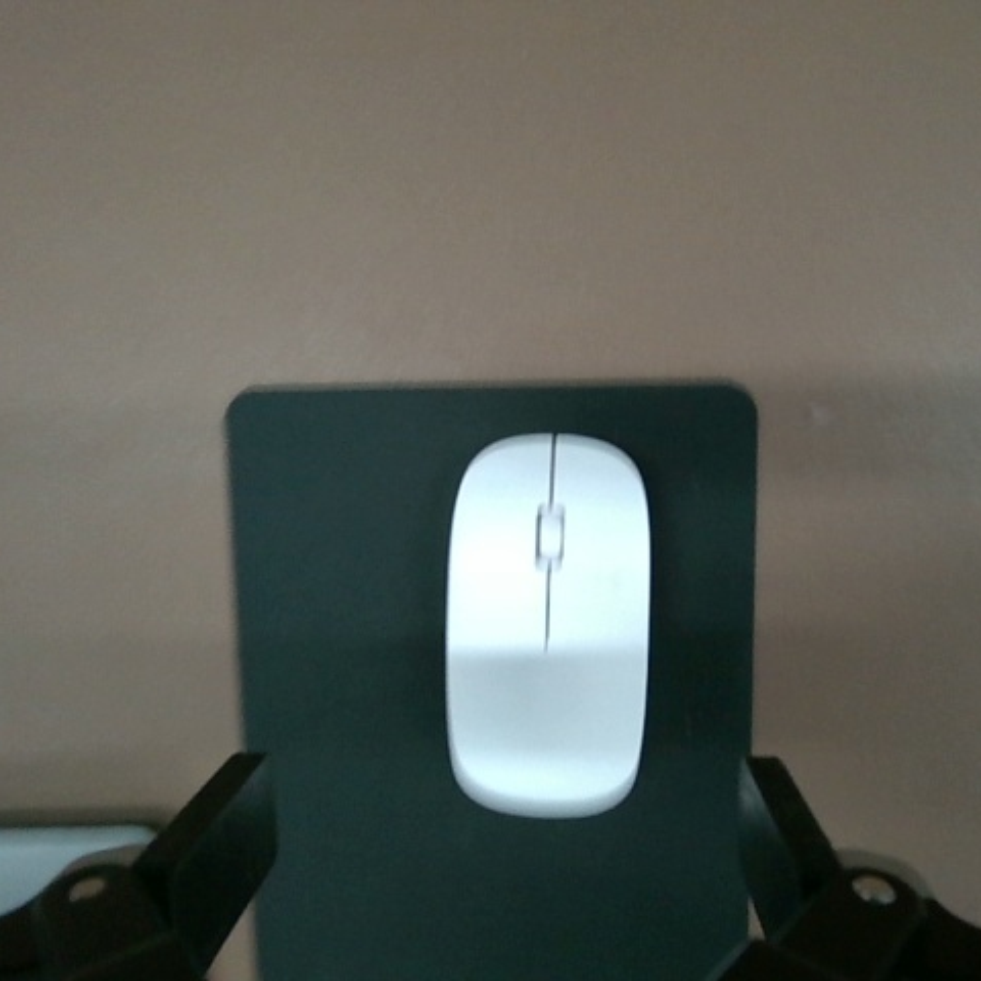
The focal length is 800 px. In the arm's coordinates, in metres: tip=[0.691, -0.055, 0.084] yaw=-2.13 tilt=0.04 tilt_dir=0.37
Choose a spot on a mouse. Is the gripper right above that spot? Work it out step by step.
Mouse: at (550, 624)
Spot straight below the gripper: (528, 697)
Offset right in the picture ≈ 0.007 m
Offset up in the picture ≈ 0.022 m
Picture right, in the arm's axes = (cos(yaw), sin(yaw)) = (cos(-2.13), sin(-2.13)) = (-0.531, -0.848)
Picture up, in the arm's axes = (-sin(yaw), cos(yaw)) = (0.848, -0.531)
Move = offset right × picture right + offset up × picture up = 0.007 × (-0.531, -0.848) + 0.022 × (0.848, -0.531) = (0.015, -0.018) m
Target = tip + move = (0.691, -0.055) + (0.015, -0.018) = (0.706, -0.073) m
Distance to move = √(0.015² + (-0.018)²) = 0.023 m
Lined up (within 0.02 m)? 0.023 ≥ 0.02, so no
